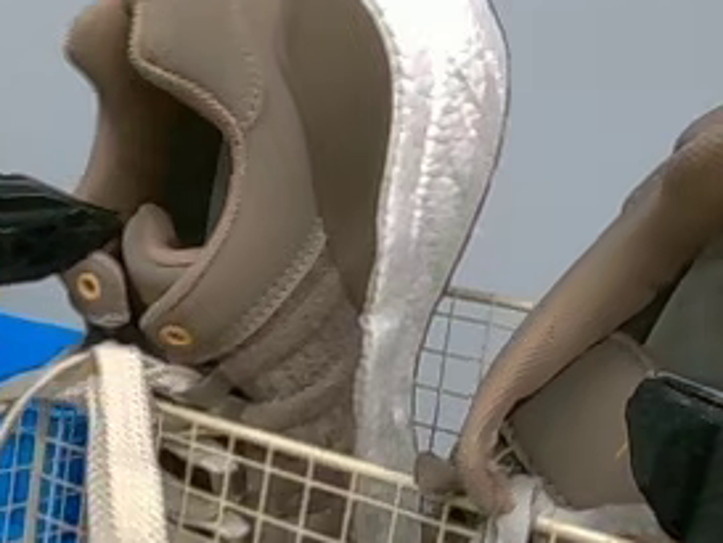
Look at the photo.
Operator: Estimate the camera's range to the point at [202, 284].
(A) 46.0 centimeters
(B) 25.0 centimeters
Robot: B
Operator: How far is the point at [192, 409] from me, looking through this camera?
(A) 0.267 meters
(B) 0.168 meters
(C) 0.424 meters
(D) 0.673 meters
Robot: A
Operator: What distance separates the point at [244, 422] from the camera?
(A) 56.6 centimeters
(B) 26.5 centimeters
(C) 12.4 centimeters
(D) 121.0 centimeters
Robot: B
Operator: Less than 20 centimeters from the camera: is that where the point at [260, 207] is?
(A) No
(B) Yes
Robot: A
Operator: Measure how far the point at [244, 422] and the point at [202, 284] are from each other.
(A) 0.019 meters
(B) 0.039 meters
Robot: B
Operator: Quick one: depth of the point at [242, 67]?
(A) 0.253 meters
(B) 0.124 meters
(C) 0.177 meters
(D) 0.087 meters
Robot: A
